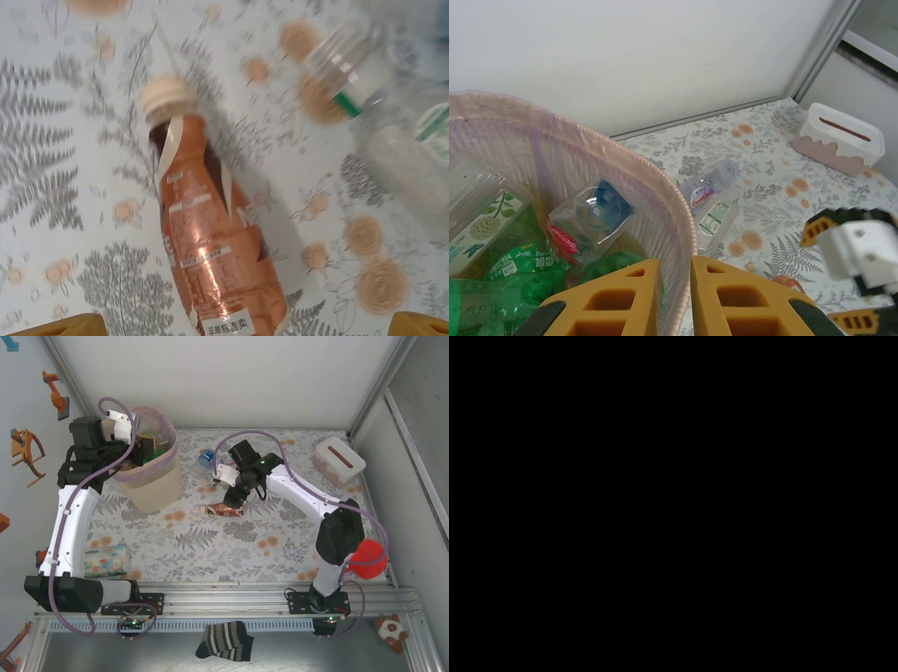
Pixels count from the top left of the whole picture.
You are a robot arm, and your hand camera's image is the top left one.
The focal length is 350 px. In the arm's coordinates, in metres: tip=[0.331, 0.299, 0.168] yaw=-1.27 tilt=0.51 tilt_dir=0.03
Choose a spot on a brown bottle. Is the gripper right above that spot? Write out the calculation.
Brown bottle: at (214, 266)
Spot straight below the gripper: (222, 272)
Error right in the picture ≈ -0.004 m
Error up in the picture ≈ 0.003 m
Picture right, in the arm's axes = (cos(yaw), sin(yaw)) = (cos(-1.27), sin(-1.27)) = (0.296, -0.955)
Picture up, in the arm's axes = (-sin(yaw), cos(yaw)) = (0.955, 0.296)
Move = error right · picture right + error up · picture up = -0.004 · (0.296, -0.955) + 0.003 · (0.955, 0.296) = (0.002, 0.005) m
Goal = tip + move = (0.331, 0.299) + (0.002, 0.005) = (0.333, 0.304) m
Length of the move = √(0.002² + 0.005²) = 0.005 m
Lined up (within 0.02 m)? 0.005 < 0.02, so yes
